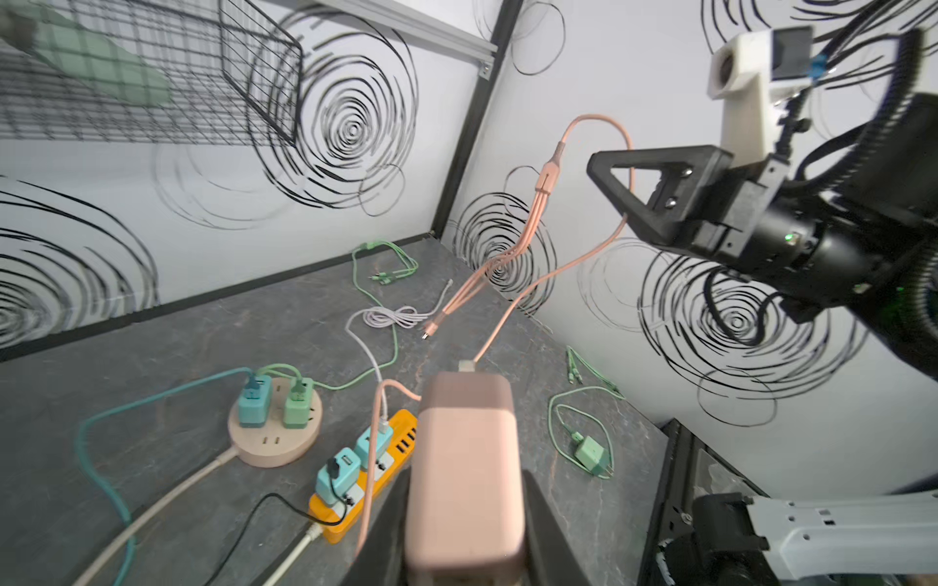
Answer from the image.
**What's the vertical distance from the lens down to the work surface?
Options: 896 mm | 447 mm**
447 mm

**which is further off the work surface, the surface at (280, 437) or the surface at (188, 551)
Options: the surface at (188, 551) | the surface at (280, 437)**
the surface at (280, 437)

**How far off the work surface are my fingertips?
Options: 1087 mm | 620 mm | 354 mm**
354 mm

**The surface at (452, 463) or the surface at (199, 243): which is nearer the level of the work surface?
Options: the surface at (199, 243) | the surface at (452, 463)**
the surface at (199, 243)

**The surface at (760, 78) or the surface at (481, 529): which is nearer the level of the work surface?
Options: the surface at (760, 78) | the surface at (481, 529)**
the surface at (481, 529)

